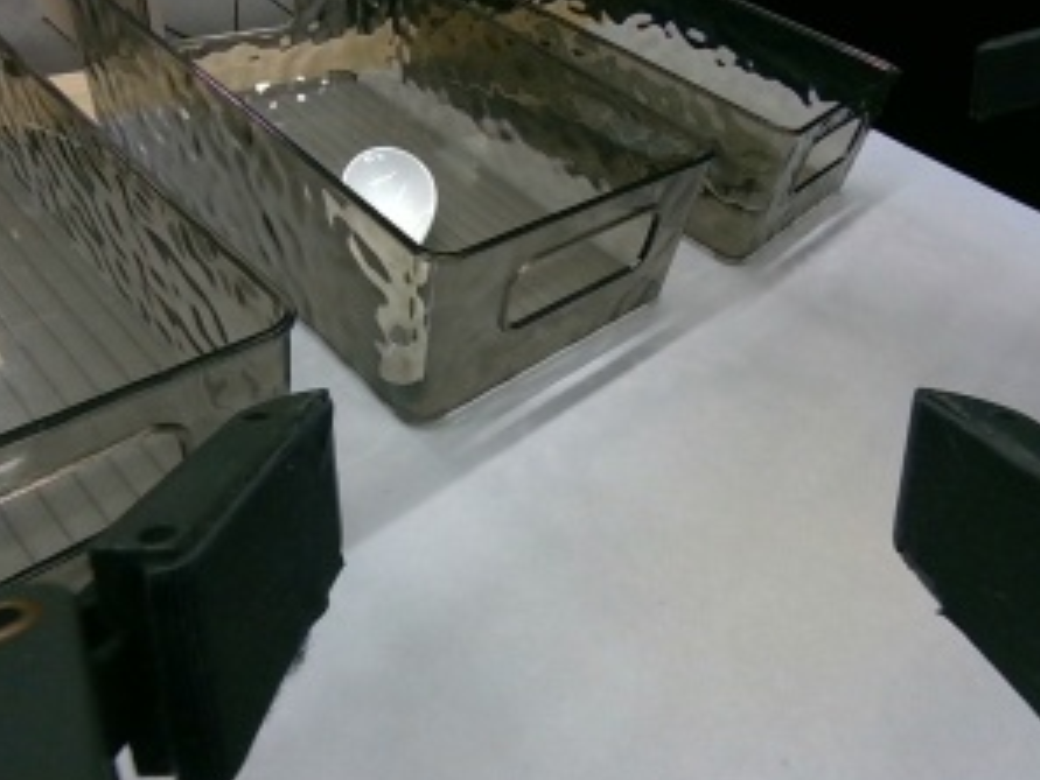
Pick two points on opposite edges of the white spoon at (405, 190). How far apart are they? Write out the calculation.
Physical size ≈ 4.3 cm
Edge pixels: (362, 154), (431, 213)
Size in pixels = √((431 - 362)² + (213 - 154)²) = 91 px
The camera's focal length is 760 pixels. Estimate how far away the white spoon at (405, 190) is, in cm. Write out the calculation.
Distance = focal length × physical size / size in pixels = 760 × 4.3 / 91 = 35.9 cm
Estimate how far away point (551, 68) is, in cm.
35.6
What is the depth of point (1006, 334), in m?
0.40
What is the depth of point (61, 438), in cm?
15.8
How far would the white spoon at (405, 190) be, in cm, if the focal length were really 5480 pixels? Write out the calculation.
Distance = focal length × physical size / size in pixels = 5480 × 4.3 / 91 = 258.9 cm
